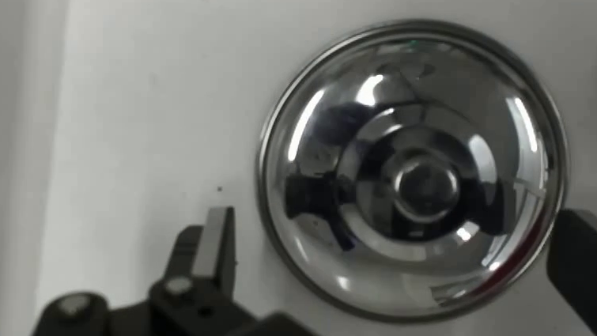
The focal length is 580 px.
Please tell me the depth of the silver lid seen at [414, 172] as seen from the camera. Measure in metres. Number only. 0.17
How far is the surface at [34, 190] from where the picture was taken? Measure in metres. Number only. 0.18
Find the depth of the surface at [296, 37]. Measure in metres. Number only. 0.17
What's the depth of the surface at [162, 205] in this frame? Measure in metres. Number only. 0.18
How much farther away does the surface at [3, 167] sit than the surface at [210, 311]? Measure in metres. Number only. 0.07
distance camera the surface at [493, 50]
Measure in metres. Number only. 0.17
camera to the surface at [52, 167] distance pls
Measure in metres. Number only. 0.18
